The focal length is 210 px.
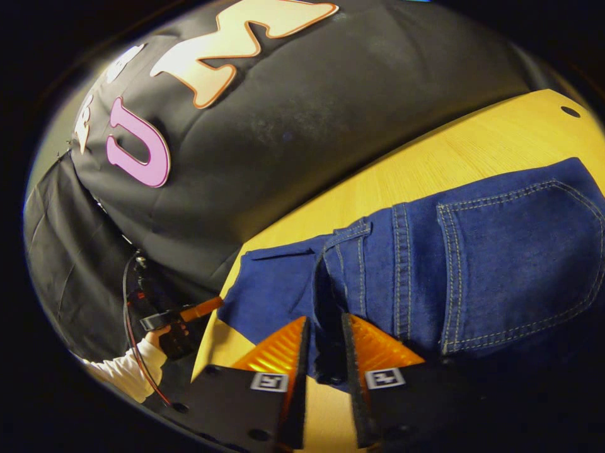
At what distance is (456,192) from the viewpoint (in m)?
0.124

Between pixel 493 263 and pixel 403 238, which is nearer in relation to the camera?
pixel 493 263

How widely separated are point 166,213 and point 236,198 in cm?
27.2

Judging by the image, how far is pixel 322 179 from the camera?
0.426 meters

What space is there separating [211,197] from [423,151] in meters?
0.488

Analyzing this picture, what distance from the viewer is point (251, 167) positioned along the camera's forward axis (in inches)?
16.24

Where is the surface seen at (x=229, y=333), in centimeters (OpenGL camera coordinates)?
(-14.6, -22.6, -32.1)

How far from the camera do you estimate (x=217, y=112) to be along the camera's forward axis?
12.32 inches

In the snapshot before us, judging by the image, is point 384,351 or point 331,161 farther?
point 331,161

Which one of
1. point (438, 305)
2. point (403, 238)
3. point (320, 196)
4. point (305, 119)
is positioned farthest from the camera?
point (320, 196)

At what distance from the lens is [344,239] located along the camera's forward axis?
0.165 m

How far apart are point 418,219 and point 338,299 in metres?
0.091

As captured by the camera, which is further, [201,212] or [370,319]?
[201,212]

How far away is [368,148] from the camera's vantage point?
0.352 metres

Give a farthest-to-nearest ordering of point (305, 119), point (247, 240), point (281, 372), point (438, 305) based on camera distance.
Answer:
point (247, 240) > point (305, 119) > point (438, 305) > point (281, 372)

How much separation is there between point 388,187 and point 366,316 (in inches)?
9.13

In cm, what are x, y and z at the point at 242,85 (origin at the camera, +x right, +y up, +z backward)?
(-11.8, 28.5, -26.8)

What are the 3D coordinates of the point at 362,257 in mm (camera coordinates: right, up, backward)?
(43, -26, -144)

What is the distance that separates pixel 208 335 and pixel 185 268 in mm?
415

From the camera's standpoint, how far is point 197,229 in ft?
1.916

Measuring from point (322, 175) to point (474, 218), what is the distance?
0.343 meters

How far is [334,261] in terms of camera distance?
0.163 meters

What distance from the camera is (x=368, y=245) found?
0.145 m
